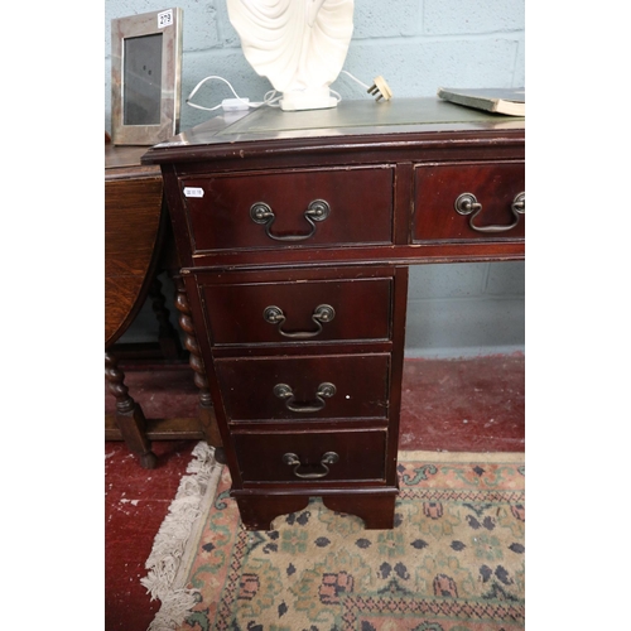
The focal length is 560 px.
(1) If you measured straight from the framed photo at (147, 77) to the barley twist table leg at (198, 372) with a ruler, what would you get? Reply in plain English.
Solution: About 2.2 feet apart.
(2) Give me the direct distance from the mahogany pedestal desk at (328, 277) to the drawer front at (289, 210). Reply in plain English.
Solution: Best guess: 0.4 feet.
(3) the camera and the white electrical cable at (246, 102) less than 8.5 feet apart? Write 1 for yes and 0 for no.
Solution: 1
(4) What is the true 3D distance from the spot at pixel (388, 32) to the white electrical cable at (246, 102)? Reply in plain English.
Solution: About 1.3 feet apart.
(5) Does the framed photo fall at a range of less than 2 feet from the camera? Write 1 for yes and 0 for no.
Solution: 0
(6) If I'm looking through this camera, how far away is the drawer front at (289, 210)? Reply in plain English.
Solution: I'd say 2.9 feet.
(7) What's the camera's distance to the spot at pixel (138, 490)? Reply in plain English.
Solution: It's about 4.4 feet away.
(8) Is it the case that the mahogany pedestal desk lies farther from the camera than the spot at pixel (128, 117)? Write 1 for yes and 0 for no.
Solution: 0
